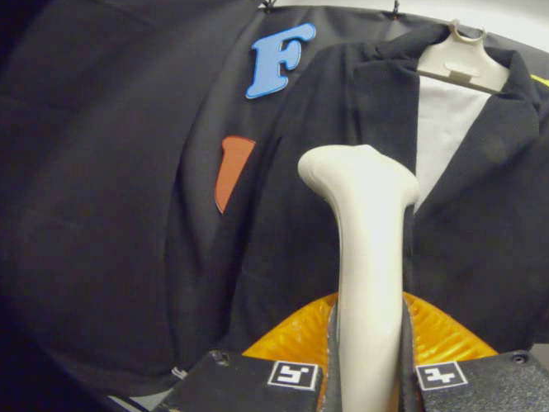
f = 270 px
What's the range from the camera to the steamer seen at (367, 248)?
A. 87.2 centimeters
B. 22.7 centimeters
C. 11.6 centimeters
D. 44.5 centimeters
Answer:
C
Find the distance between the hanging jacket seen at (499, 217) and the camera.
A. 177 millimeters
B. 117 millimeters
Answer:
A
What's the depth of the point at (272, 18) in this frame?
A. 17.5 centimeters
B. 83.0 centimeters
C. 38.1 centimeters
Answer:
B
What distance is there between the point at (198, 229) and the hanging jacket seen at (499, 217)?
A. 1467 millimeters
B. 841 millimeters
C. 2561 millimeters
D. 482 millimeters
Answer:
B
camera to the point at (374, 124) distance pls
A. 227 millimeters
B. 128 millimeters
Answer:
A
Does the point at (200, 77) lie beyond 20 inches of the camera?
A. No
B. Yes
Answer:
B
